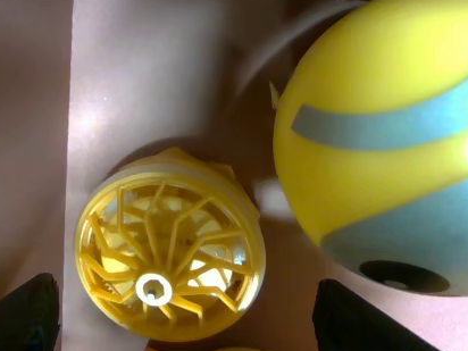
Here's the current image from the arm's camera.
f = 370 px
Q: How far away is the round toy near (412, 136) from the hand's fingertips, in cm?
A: Roughly 6.4 cm.
